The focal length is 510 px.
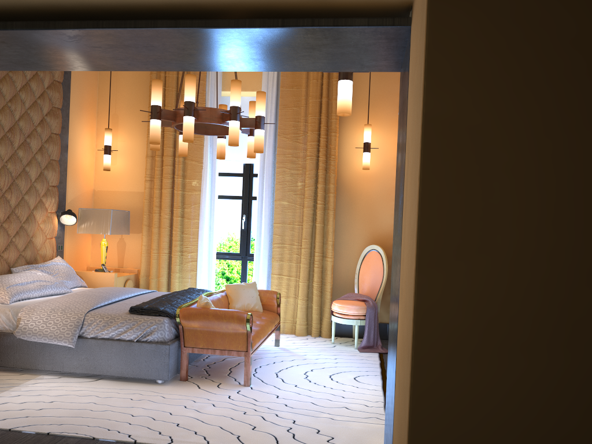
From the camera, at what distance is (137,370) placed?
160 inches

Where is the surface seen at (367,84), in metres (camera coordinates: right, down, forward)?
(0.88, -1.82, 6.27)

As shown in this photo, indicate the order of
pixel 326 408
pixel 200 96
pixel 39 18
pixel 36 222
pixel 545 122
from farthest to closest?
pixel 200 96 > pixel 36 222 > pixel 326 408 > pixel 39 18 > pixel 545 122

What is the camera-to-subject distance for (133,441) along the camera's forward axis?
2.98m

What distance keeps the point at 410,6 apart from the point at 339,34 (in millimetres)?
302

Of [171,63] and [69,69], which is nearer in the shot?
[171,63]

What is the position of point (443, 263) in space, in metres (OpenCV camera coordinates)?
(0.43, 0.09, 1.49)

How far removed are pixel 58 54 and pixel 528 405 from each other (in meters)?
2.56

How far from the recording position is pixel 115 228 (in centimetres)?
608

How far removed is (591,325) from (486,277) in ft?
1.02

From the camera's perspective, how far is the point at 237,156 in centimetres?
671

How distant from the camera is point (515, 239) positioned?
1460 mm

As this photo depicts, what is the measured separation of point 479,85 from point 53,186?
5.37 meters

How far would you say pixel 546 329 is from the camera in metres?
1.45

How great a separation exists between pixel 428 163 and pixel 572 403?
789 mm

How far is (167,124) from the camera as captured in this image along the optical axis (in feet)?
15.1

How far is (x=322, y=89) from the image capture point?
20.2 ft

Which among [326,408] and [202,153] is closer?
[326,408]

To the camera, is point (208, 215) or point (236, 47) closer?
point (236, 47)

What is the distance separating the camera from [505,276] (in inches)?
57.6

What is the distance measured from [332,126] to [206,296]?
2.77m

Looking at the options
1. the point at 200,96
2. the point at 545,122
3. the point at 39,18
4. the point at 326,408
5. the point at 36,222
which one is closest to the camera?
the point at 545,122

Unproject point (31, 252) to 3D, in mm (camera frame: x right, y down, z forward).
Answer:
(-2771, 211, 5370)
